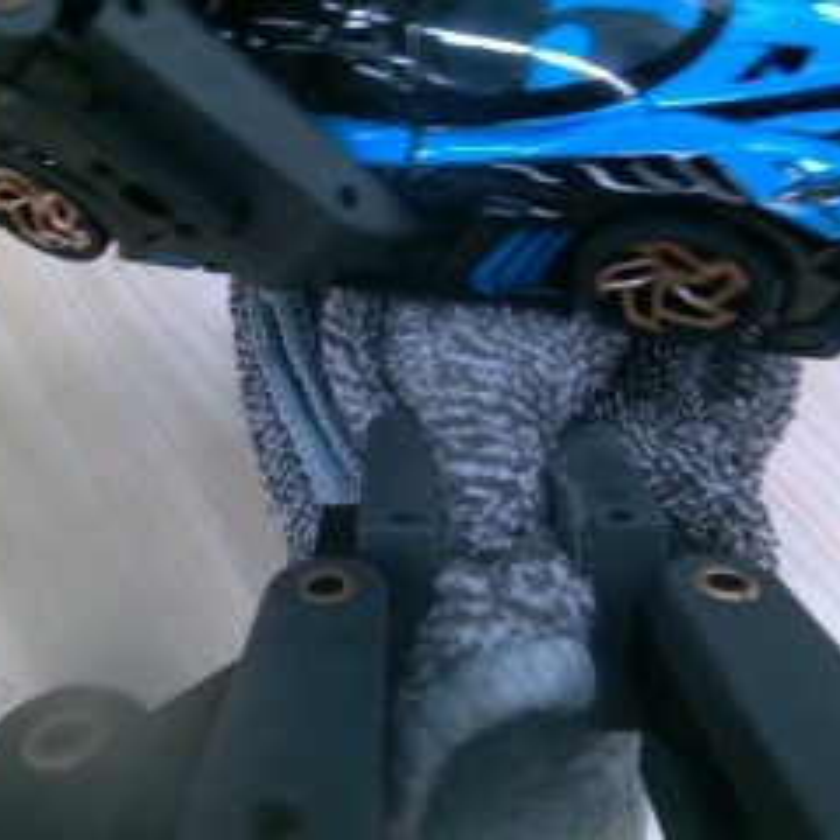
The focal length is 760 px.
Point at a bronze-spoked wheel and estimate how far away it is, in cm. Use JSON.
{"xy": [677, 278], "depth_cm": 8.7}
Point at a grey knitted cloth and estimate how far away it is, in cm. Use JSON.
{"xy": [502, 771], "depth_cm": 7.7}
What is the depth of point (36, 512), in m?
0.180
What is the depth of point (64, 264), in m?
0.210
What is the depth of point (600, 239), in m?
0.087
